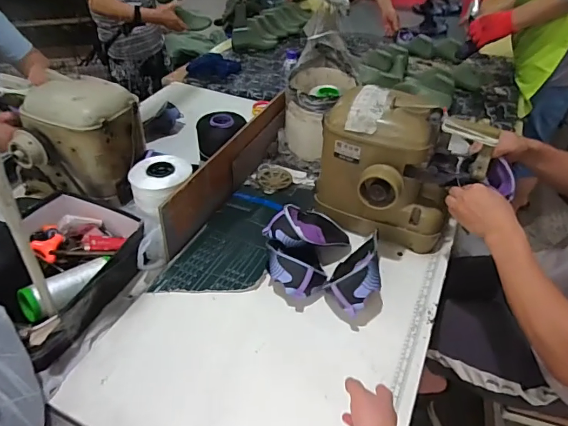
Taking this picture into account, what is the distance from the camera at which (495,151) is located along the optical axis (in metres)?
0.875

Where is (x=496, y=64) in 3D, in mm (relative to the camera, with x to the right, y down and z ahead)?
(919, -643, 1851)

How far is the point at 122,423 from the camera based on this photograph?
2.148 ft

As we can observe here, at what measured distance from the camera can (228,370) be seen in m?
0.727

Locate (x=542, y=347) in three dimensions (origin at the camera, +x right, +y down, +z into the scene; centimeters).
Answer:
(40.6, 21.1, 67.2)

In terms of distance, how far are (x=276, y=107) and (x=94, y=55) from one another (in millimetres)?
1104

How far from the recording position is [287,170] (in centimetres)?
116.3

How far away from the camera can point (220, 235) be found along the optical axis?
0.964m

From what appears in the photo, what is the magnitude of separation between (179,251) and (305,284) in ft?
0.965

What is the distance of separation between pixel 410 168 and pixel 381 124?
110mm

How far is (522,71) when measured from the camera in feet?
5.241

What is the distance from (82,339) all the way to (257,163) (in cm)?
61.1

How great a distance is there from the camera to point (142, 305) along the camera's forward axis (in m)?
0.812

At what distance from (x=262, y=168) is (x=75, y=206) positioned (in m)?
0.471

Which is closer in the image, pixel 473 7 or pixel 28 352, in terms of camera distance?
pixel 28 352

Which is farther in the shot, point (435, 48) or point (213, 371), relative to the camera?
point (435, 48)

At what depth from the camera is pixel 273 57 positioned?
5.997ft

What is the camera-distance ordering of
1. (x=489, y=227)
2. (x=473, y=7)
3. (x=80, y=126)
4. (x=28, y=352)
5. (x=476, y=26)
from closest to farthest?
(x=28, y=352) < (x=489, y=227) < (x=80, y=126) < (x=476, y=26) < (x=473, y=7)

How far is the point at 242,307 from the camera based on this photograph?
0.823 metres

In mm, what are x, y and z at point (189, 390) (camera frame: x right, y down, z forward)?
(-152, 287, 694)

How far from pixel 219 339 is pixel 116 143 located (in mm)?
503

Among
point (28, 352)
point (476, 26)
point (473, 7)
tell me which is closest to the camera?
point (28, 352)

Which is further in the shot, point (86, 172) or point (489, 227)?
point (86, 172)
